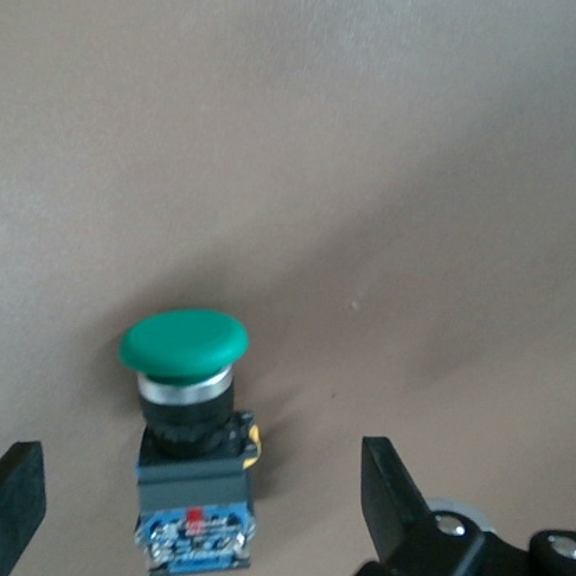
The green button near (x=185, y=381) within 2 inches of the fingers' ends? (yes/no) yes
